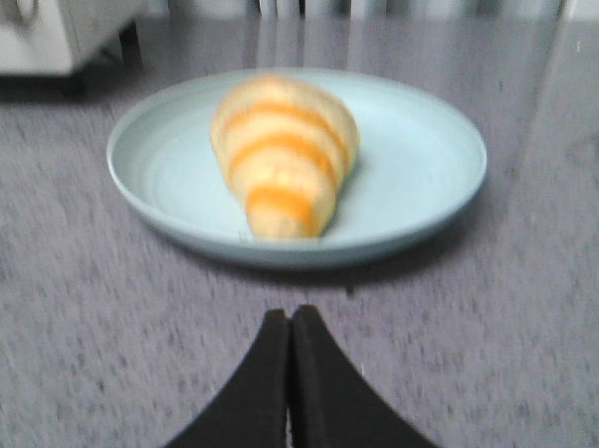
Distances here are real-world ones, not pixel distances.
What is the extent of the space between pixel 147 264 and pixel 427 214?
5.50 inches

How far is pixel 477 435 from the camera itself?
0.157 m

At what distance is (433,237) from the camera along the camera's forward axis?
0.242 metres

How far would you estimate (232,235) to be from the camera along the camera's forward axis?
0.237 meters

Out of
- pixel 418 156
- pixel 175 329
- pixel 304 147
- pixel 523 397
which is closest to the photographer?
pixel 523 397

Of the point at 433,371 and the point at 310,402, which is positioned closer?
the point at 310,402

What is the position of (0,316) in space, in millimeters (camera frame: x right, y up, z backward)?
(-119, -37, -195)

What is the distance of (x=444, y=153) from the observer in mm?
289

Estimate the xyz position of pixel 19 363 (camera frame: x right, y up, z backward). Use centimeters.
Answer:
(-10.1, -5.0, -17.7)

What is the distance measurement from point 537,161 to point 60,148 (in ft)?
0.995

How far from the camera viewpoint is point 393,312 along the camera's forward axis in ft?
0.658

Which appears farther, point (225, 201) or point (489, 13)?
point (489, 13)

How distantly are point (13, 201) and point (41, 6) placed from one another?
14.0 centimetres

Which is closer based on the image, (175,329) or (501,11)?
(175,329)

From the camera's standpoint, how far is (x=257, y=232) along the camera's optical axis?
221mm

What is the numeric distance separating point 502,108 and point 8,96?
15.07 inches

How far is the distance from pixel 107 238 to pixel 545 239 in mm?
213

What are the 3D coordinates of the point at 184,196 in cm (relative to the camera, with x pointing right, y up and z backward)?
(-6.2, 1.5, -26.4)

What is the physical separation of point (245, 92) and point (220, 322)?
131mm

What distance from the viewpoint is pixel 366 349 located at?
185 millimetres

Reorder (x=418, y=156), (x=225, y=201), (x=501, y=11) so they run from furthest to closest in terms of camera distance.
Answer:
1. (x=501, y=11)
2. (x=418, y=156)
3. (x=225, y=201)

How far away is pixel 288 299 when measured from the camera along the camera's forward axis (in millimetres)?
206

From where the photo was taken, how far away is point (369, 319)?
19.7 cm
